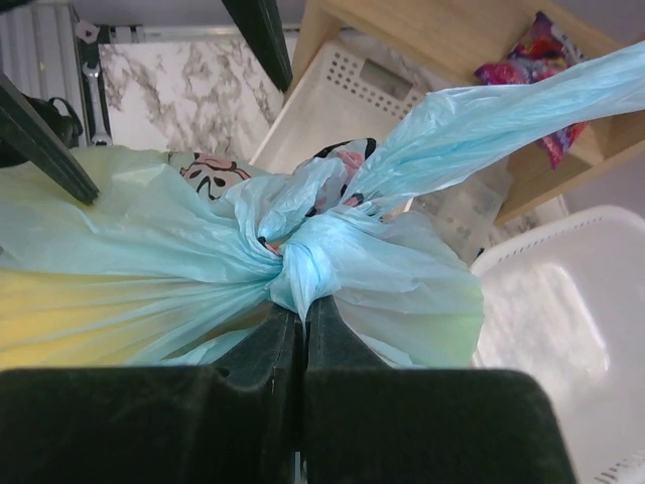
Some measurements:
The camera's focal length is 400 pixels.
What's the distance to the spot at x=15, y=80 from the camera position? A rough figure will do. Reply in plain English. In this image, the depth of the spot at x=15, y=80 is roughly 534 millimetres.
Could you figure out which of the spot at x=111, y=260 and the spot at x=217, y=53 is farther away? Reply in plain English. Of the pair the spot at x=111, y=260 and the spot at x=217, y=53, the one farther out is the spot at x=217, y=53.
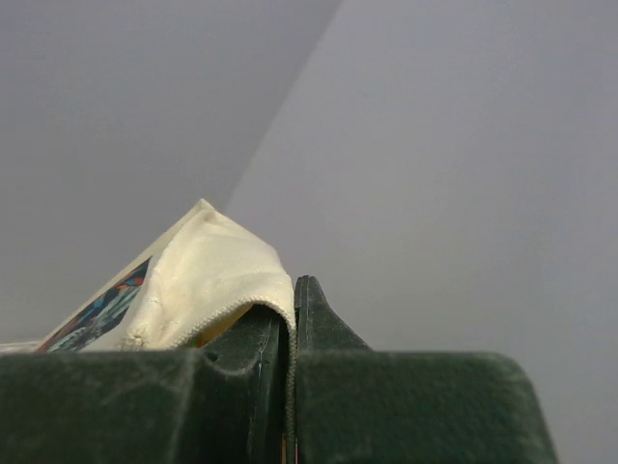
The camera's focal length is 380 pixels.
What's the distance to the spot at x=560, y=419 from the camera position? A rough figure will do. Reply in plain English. In this image, the depth of the spot at x=560, y=419 is roughly 636 millimetres.
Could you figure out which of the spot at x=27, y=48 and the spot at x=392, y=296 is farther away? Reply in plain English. Of the pair the spot at x=27, y=48 and the spot at x=392, y=296, the one farther out is the spot at x=392, y=296.
